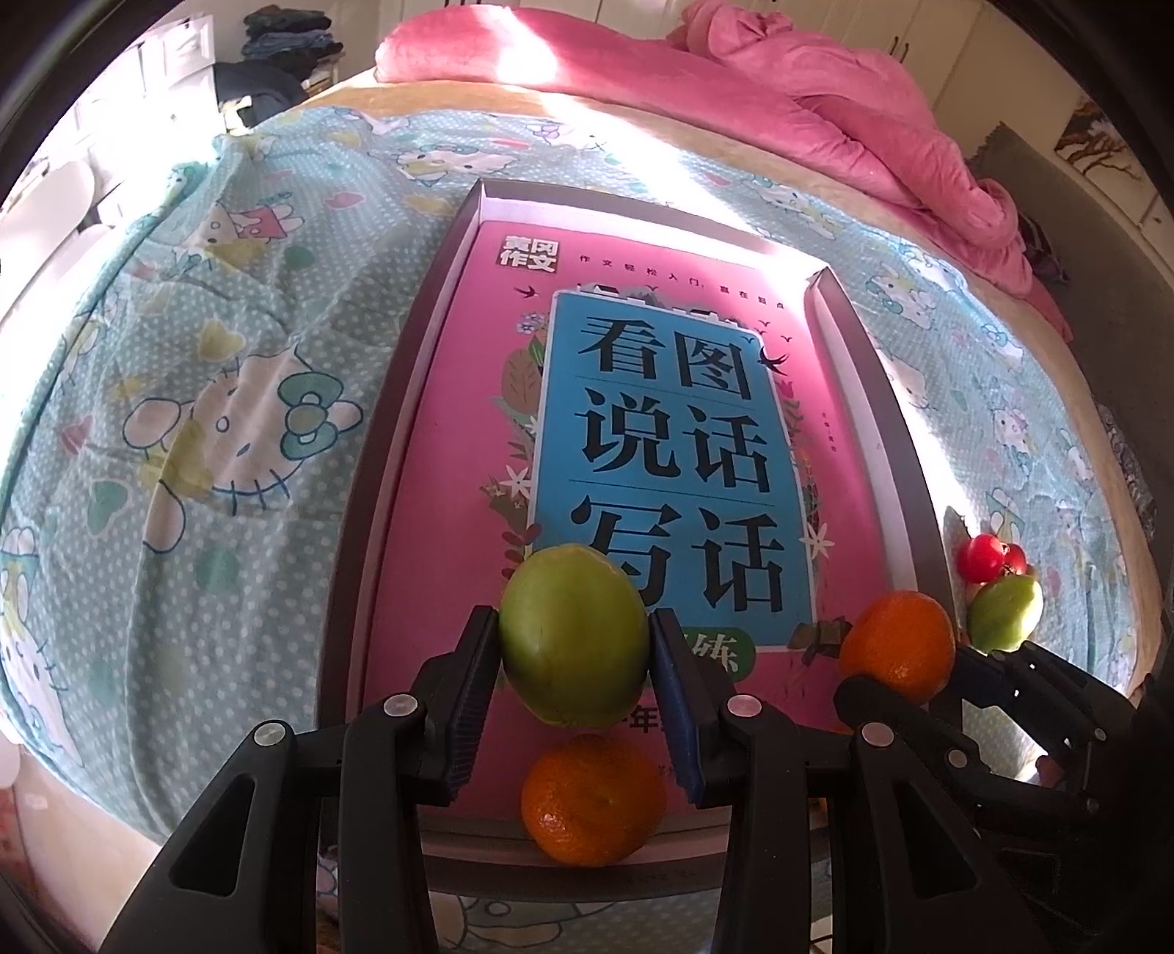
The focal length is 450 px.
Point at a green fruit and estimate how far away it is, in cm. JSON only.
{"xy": [574, 635], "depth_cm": 10.1}
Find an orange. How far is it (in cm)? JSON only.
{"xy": [591, 800], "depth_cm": 9.3}
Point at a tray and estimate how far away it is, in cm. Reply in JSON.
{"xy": [382, 470], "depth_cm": 13.9}
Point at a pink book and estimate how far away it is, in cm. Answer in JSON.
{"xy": [661, 412], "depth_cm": 18.6}
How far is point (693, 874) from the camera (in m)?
0.093
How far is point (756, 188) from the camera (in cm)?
36.6
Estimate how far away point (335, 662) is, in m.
0.104
